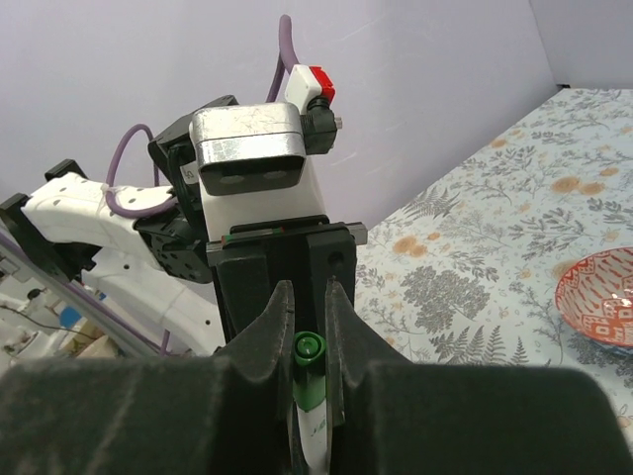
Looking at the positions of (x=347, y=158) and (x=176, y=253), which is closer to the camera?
(x=176, y=253)

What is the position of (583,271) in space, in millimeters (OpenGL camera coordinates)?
(279, -31, -403)

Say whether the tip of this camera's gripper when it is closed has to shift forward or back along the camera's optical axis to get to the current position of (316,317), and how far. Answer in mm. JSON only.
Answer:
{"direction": "forward", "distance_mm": 30}

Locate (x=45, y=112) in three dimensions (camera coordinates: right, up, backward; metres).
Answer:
(-0.437, 0.209, -0.620)

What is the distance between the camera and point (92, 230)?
37.2 cm

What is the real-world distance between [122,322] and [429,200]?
0.643m

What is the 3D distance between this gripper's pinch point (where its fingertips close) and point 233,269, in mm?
40

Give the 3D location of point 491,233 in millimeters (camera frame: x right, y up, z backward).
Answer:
(268, 14, -596)

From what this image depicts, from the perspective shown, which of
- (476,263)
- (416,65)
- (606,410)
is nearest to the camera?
(606,410)

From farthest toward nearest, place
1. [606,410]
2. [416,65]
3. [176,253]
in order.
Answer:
[416,65] → [176,253] → [606,410]

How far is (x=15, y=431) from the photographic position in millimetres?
31

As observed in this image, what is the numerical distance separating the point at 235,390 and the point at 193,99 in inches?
27.83

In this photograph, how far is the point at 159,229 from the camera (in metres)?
0.308

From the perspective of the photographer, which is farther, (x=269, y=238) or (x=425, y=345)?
(x=425, y=345)

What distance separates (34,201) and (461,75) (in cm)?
75.2

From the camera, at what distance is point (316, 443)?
16.1 cm

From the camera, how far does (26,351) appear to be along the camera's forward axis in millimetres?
1180

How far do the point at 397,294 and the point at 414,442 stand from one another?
0.595m

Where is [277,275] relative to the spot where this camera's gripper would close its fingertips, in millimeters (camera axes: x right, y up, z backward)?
(-17, 3, -36)

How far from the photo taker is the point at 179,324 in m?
0.476

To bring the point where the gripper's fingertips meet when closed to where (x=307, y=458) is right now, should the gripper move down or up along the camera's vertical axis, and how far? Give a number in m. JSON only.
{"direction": "down", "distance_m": 0.070}

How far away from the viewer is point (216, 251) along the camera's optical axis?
180 mm

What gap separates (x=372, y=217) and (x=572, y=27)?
511 millimetres

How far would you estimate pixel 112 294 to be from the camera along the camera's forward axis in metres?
0.479

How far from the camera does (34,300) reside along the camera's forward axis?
1171mm
